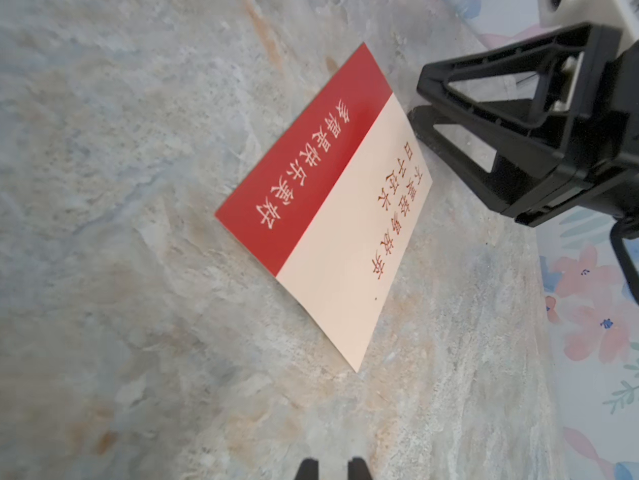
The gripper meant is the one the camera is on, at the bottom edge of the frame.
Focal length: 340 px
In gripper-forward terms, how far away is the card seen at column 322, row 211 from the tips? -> 12.9 cm along the approach axis.
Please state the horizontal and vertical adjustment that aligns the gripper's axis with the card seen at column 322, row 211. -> Move 0.7 cm to the left and 3.1 cm up.
